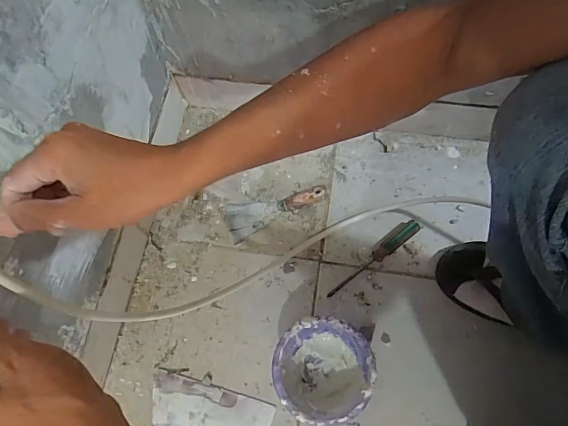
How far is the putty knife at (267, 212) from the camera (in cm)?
65.1
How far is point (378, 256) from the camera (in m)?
0.597
